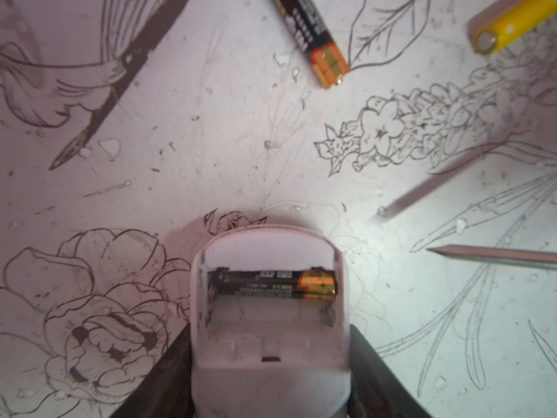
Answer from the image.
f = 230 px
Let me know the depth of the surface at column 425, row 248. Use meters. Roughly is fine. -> The surface at column 425, row 248 sits about 0.11 m away.
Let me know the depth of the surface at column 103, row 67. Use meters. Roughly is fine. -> The surface at column 103, row 67 sits about 0.08 m away.
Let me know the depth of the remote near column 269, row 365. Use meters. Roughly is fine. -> The remote near column 269, row 365 sits about 0.08 m away.
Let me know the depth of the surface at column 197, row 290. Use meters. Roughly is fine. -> The surface at column 197, row 290 sits about 0.08 m away.
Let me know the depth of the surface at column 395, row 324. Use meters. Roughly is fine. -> The surface at column 395, row 324 sits about 0.11 m away.
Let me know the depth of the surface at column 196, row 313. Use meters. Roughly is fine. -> The surface at column 196, row 313 sits about 0.08 m away.
